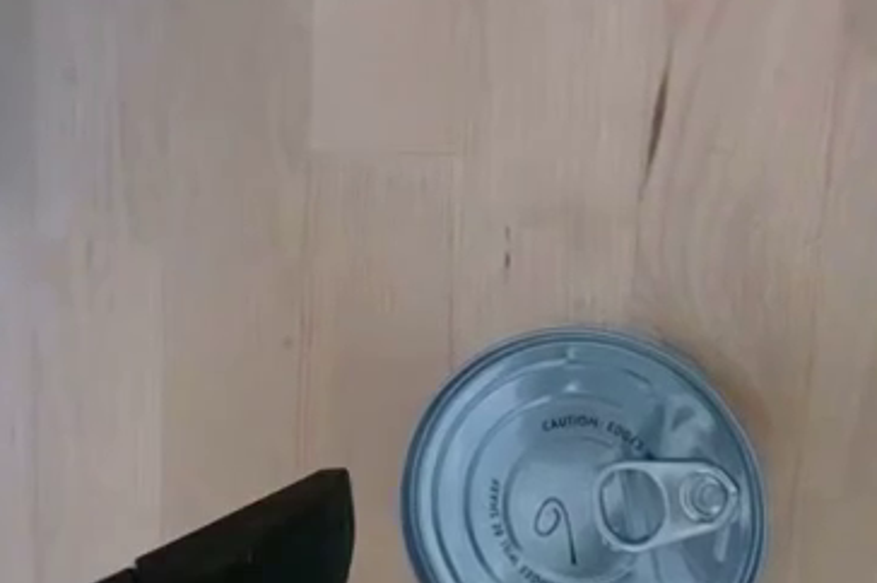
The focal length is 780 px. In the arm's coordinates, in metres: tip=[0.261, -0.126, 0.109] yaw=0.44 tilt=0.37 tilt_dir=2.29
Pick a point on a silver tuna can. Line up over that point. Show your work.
Silver tuna can: at (584, 509)
Where the gripper would land: (635, 456)
Gap right in the picture ≈ -0.011 m
Gap up in the picture ≈ -0.011 m
Picture right, in the arm's axes = (cos(yaw), sin(yaw)) = (cos(0.44), sin(0.44)) = (0.905, 0.426)
Picture up, in the arm's axes = (-sin(yaw), cos(yaw)) = (-0.426, 0.905)
Move = gap right × picture right + gap up × picture up = -0.011 × (0.905, 0.426) + (-0.011) × (-0.426, 0.905) = (-0.005, -0.015) m
Goal = tip + move = (0.261, -0.126) + (-0.005, -0.015) = (0.256, -0.141) m
Distance to move = √((-0.005)² + (-0.015)²) = 0.016 m
Lined up already (within 0.02 m)? 0.016 < 0.02, so yes
